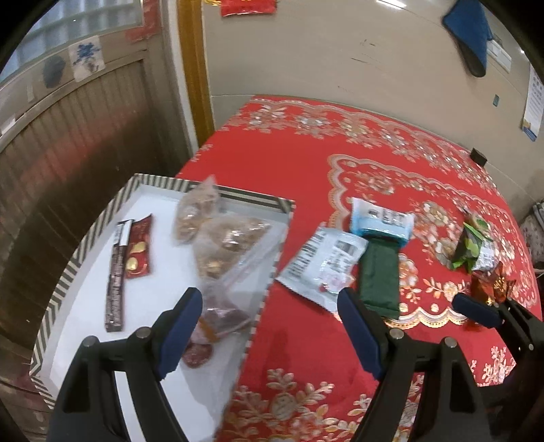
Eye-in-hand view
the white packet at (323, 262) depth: 188 millimeters
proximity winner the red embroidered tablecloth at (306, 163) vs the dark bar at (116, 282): The dark bar
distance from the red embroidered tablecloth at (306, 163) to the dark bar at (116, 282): 307 millimeters
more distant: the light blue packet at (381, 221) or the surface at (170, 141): The surface at (170, 141)
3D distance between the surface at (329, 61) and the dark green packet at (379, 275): 590 millimeters
